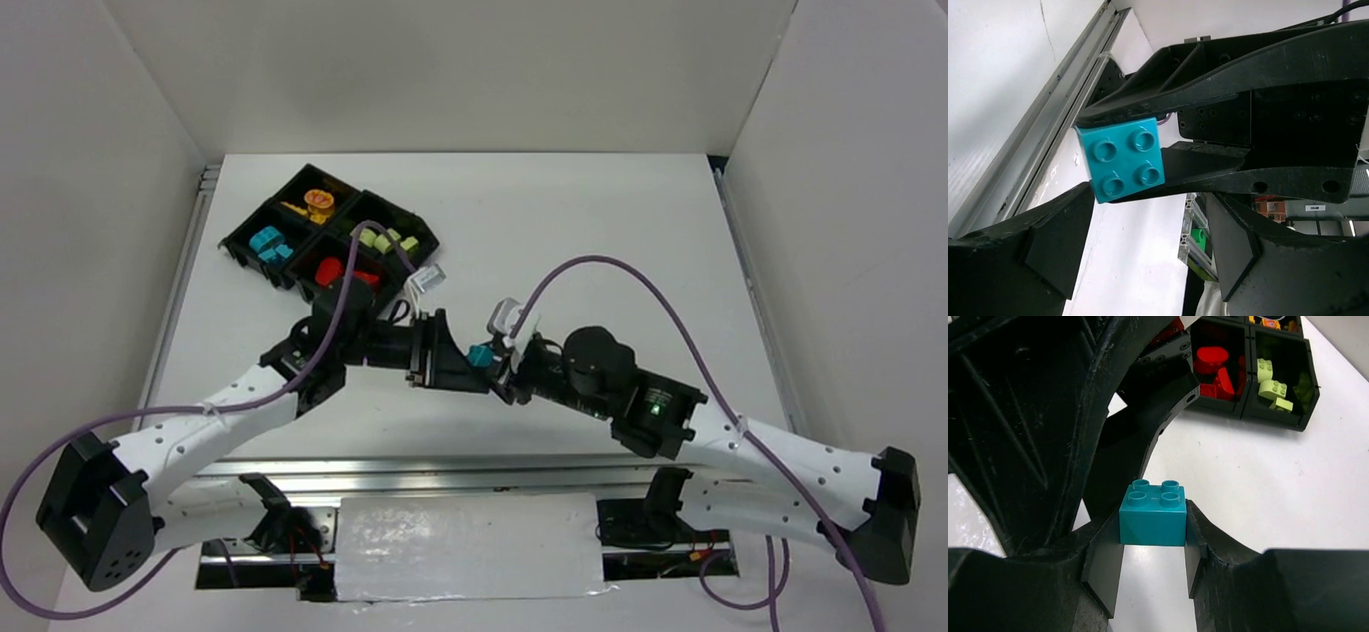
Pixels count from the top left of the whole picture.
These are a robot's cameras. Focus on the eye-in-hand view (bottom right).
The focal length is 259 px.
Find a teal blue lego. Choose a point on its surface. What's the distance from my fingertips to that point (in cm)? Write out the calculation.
Where the fingertips would meet: at (1153, 505), depth ~ 14.9 cm
Teal blue lego: at (1152, 517), depth ~ 11.9 cm
Ahead = object depth - fingertip depth = 11.9 - 14.9 = -3.0 cm
Right of the fingertips ~ 0.1 cm
Down from the fingertips ~ 0.2 cm
Straight-line distance = sqrt(ahead**2 + right**2 + down**2) = sqrt((-3.0)**2 + 0.1**2 + 0.2**2) = 3.0 cm
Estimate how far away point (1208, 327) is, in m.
0.48
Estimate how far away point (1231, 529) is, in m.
0.39
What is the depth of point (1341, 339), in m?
0.61
